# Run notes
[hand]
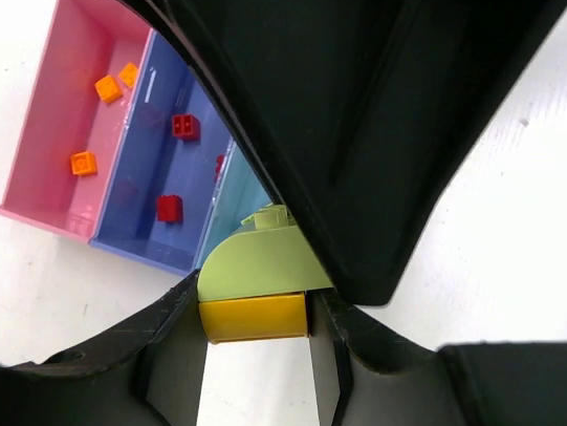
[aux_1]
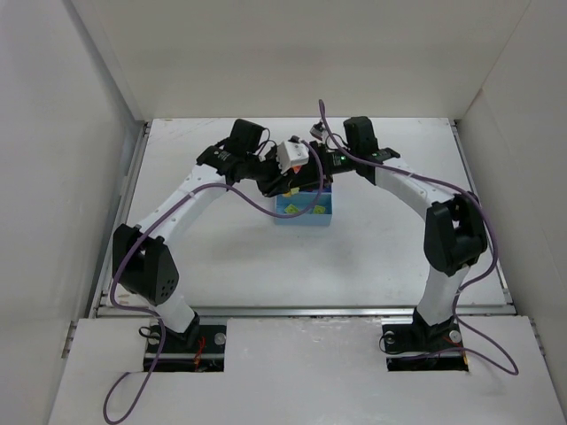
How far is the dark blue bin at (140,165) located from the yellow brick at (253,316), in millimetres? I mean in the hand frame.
222
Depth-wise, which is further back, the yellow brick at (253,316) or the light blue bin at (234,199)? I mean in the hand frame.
light blue bin
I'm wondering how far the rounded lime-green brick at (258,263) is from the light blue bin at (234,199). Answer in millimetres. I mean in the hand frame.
197
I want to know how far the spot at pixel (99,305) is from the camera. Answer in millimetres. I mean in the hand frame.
346
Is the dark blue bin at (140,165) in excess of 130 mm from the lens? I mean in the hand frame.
yep
